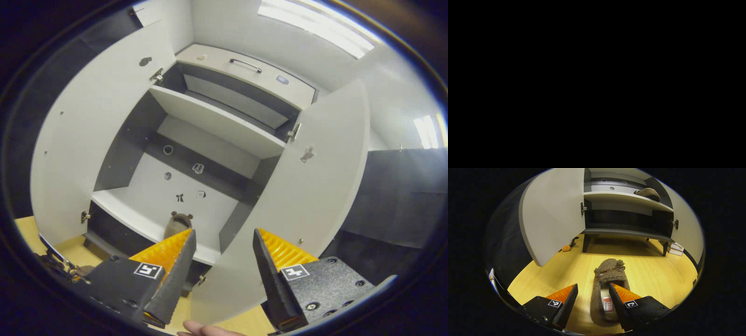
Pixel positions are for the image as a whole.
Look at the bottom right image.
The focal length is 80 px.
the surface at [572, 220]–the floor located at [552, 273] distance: 0.23 meters
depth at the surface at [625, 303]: 0.07 meters
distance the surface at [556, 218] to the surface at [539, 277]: 0.27 meters
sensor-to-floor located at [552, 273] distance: 0.25 meters
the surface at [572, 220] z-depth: 0.19 meters
